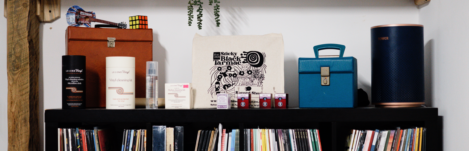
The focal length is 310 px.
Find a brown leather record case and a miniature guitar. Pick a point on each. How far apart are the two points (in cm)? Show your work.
Brown leather record case: pixel (101, 50), depth: about 114.3 cm
Miniature guitar: pixel (86, 18), depth: about 128.2 cm
Gap in the image plane: about 19.2 cm
Depth gap = 128.2 - 114.3 = 13.9 cm
Straight-line distance = sqrt(gap in the image plane^2 + depth gap^2) = sqrt(19.2^2 + 13.9^2) = 23.7 cm
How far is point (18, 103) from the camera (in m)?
1.187
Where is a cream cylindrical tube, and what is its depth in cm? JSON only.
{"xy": [120, 83], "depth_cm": 105.0}
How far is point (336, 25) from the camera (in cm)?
132.7
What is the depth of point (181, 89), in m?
1.061
